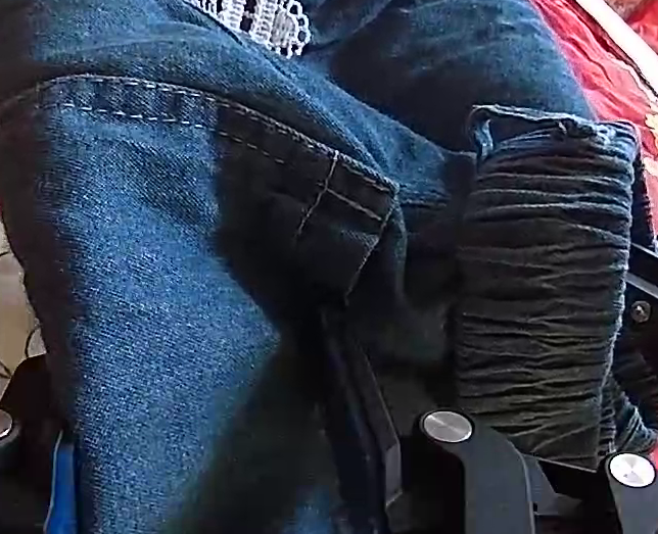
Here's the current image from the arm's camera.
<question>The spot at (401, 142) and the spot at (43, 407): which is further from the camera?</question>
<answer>spot at (401, 142)</answer>
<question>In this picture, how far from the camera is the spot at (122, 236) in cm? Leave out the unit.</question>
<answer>9.0</answer>
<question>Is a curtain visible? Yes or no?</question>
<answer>no</answer>
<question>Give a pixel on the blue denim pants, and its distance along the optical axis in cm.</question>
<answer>(215, 241), 10.1 cm</answer>
